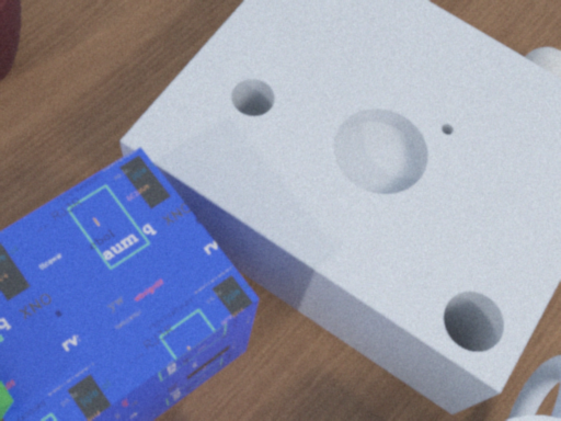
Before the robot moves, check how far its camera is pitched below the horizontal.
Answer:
67 degrees
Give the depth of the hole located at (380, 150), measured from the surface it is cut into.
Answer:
0.5 inches
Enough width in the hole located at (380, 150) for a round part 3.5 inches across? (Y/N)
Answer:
N
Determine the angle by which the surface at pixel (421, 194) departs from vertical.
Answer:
90 degrees
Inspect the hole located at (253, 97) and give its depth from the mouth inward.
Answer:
1.1 inches
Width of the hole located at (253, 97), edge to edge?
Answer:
0.8 inches
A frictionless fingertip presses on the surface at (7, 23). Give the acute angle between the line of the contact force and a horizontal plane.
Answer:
5 degrees
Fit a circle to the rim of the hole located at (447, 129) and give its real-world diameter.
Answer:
0.2 inches
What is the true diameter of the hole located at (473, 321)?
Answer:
1.0 inches
